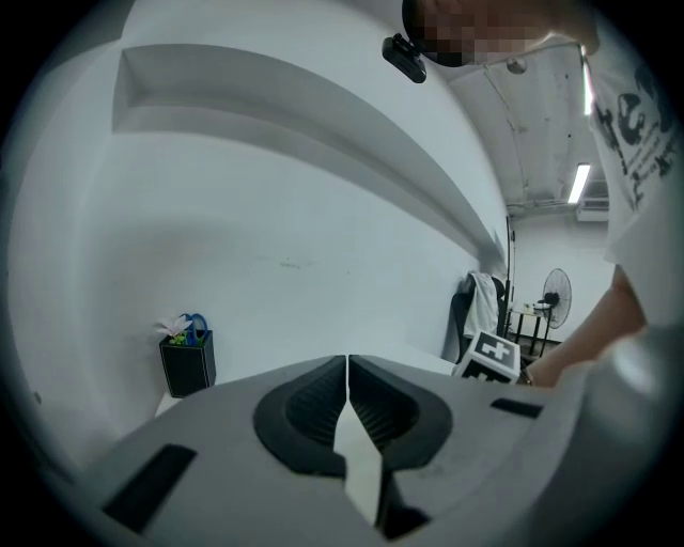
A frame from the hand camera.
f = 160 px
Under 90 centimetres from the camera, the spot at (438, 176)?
Yes.

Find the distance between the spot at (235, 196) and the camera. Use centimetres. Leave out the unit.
30.6

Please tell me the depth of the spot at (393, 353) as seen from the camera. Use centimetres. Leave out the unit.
58.7

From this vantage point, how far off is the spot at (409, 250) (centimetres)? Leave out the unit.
64.3

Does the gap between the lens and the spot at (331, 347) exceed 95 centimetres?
No.

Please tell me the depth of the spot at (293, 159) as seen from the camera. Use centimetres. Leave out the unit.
36.8

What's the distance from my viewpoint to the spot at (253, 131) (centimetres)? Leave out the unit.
30.2

